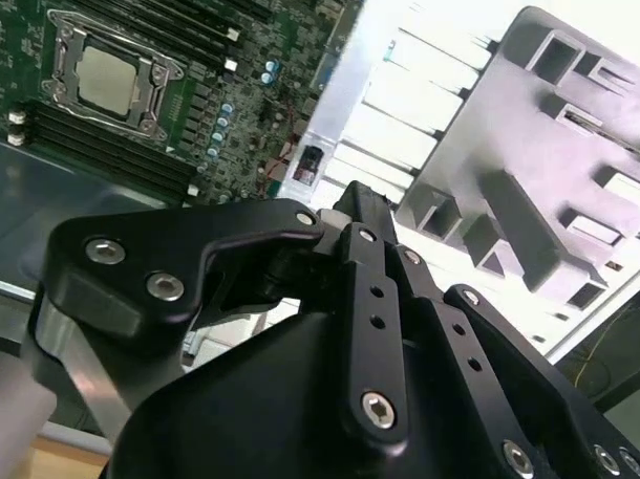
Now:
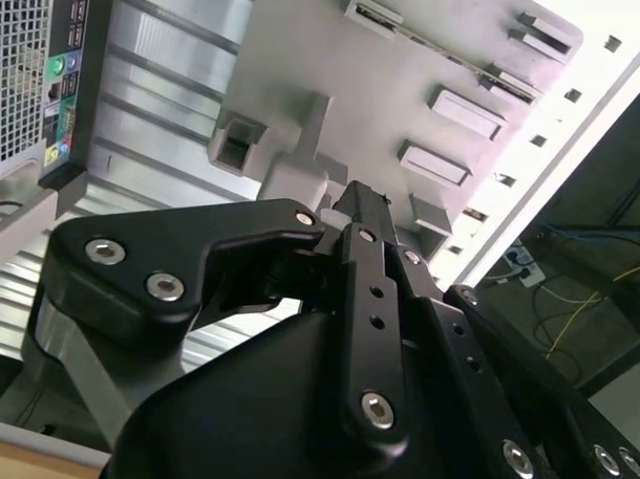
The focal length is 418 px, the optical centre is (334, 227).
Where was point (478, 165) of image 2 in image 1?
[628, 228]
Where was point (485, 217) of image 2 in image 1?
[620, 267]
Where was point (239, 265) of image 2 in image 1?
on the gripper
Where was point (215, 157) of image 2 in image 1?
[423, 228]
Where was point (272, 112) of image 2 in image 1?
[461, 186]
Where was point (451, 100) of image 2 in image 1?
[622, 180]
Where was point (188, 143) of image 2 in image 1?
hidden
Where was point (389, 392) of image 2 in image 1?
on the gripper
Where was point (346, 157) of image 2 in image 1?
hidden
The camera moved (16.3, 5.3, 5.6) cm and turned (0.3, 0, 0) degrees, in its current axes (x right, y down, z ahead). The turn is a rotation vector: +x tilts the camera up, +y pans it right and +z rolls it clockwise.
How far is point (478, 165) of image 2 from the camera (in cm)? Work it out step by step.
Same point in image 1: (628, 228)
Lens distortion: small
Without the rotation = (628, 228) rotated by (-0.3, 0, 0) degrees = (628, 230)
Parallax in x = 628 − 478 = 150 px
Pixels from centre = 628 − 334 = 294 px
Depth = (focal length × move right − pixels from centre × move ahead) / parallax = (418 × 16.3 − 294 × 5.6) / 150 = (6813.4 − 1646.4) / 150 = 5167 / 150 = 34.4 cm
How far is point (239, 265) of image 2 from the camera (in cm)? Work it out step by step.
Same point in image 1: it moves with the camera, so can't triangulate
Estimated depth ≈ 10.3 cm
